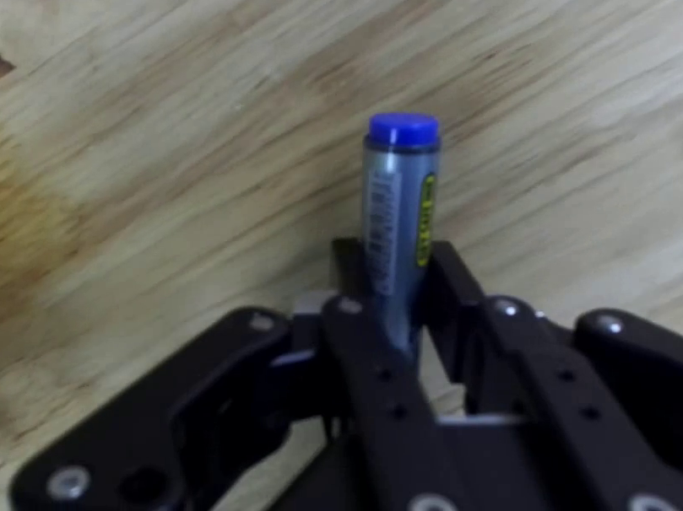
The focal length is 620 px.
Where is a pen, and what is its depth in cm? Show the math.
Pixel: (397, 200)
Edge pixels: (362, 233), (430, 234)
Size in the image = sqrt((430 - 362)**2 + (234 - 233)**2) = 68 px
Actual size ~ 1.7 cm
Depth = focal length * actual size / size in the image = 620 * 1.7 / 68 = 15.5 cm
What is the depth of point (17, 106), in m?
0.165
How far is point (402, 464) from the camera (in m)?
0.076
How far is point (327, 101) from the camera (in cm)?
16.9
